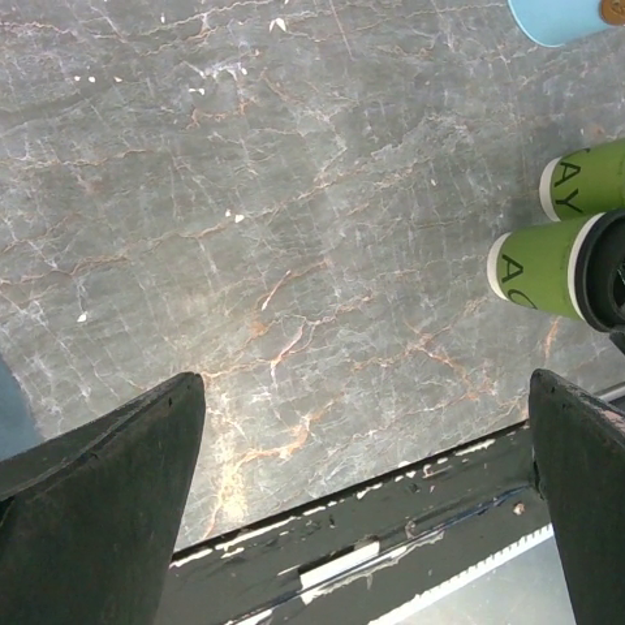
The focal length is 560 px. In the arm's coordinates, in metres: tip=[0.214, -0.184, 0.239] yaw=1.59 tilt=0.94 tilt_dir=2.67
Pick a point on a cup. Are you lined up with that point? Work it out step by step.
Cup: at (578, 267)
Where the gripper would land if it went straight down: (161, 318)
Gap right in the image ≈ 0.259 m
Gap up in the image ≈ 0.029 m
Image right, in the arm's axes = (cos(yaw), sin(yaw)) = (cos(1.59), sin(1.59)) = (-0.019, 1.000)
Image up, in the arm's axes = (-sin(yaw), cos(yaw)) = (-1.000, -0.019)
Move = gap right · image right + gap up · image up = 0.259 · (-0.019, 1.000) + 0.029 · (-1.000, -0.019) = (-0.034, 0.258) m
Target = tip + move = (0.214, -0.184) + (-0.034, 0.258) = (0.180, 0.074) m
Length of the move = √((-0.034)² + 0.258²) = 0.260 m
Lined up (within 0.02 m)? 0.260 ≥ 0.02, so no
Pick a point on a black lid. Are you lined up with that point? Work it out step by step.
Black lid: at (620, 267)
Where the gripper would land if it went straight down: (161, 318)
Gap right in the image ≈ 0.275 m
Gap up in the image ≈ 0.029 m
Image right, in the arm's axes = (cos(yaw), sin(yaw)) = (cos(1.59), sin(1.59)) = (-0.019, 1.000)
Image up, in the arm's axes = (-sin(yaw), cos(yaw)) = (-1.000, -0.019)
Move = gap right · image right + gap up · image up = 0.275 · (-0.019, 1.000) + 0.029 · (-1.000, -0.019) = (-0.034, 0.274) m
Target = tip + move = (0.214, -0.184) + (-0.034, 0.274) = (0.180, 0.090) m
Length of the move = √((-0.034)² + 0.274²) = 0.276 m
Lined up (within 0.02 m)? 0.276 ≥ 0.02, so no
